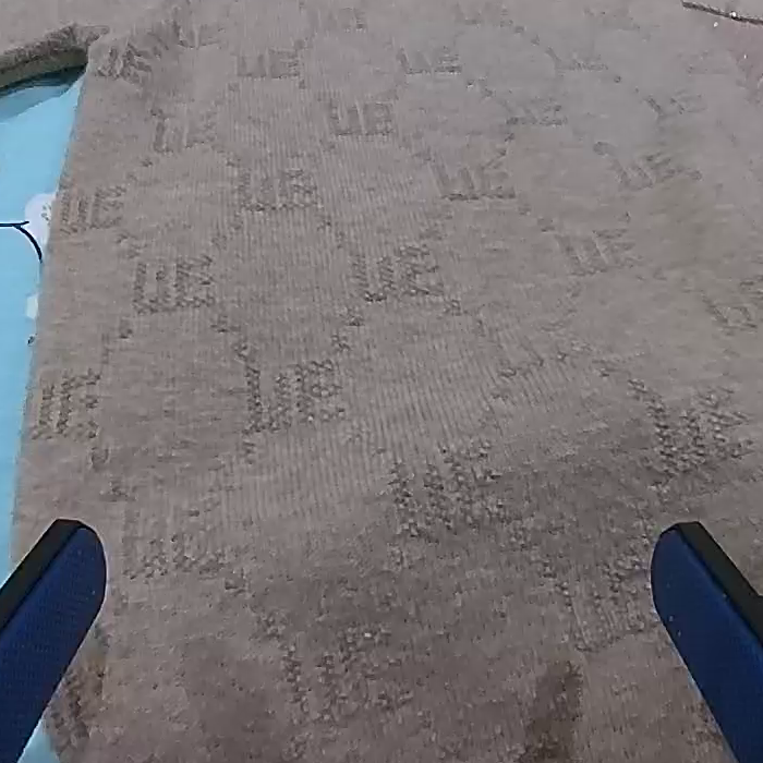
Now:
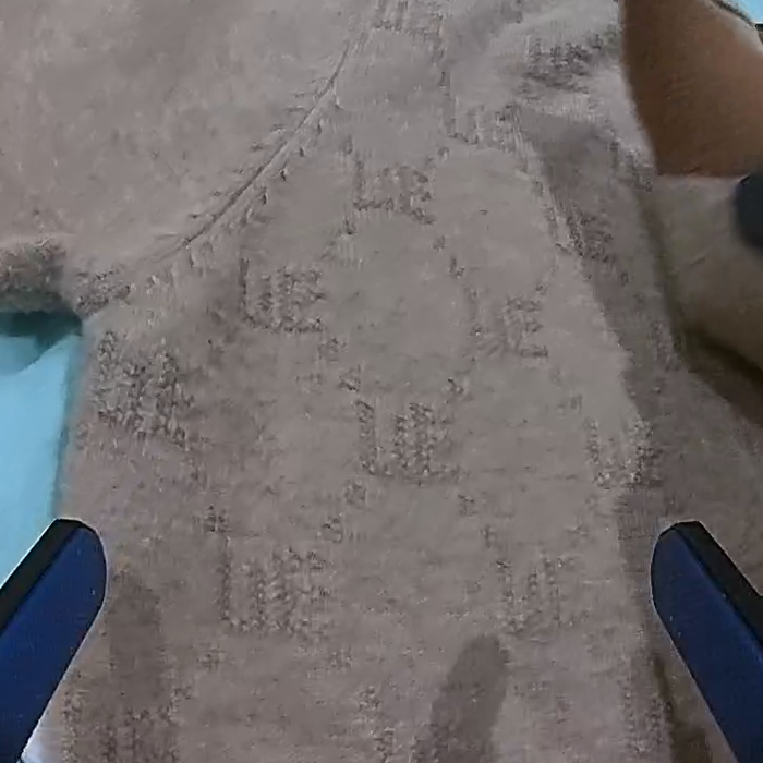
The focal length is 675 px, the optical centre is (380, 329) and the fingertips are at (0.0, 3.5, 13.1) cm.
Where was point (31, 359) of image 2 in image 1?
[64, 90]
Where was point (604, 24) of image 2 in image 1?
out of view
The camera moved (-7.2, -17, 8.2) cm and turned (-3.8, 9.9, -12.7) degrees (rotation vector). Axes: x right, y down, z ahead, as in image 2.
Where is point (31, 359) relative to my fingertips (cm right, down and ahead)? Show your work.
Match in image 1: (64, 90)
Lens distortion: too large to triangulate
Depth ≈ 15.3 cm
Right of the camera ≈ -8.8 cm
Down from the camera ≈ 0.7 cm
Offset = (right, down, depth) − fingertips = (-8.8, 0.7, 15.3) − (0.0, 3.5, 13.1) = (-8.8, -2.8, 2.2) cm
Between the fingers? no
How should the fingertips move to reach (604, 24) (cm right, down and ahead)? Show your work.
Match in image 1: out of view, so can't triangulate
Depth ≈ 27.0 cm
Right of the camera ≈ 10.1 cm
Down from the camera ≈ -13.8 cm
Offset = (right, down, depth) − fingertips = (10.1, -13.8, 27.0) − (0.0, 3.5, 13.1) = (10.1, -17.3, 13.9) cm
Between the fingers? no
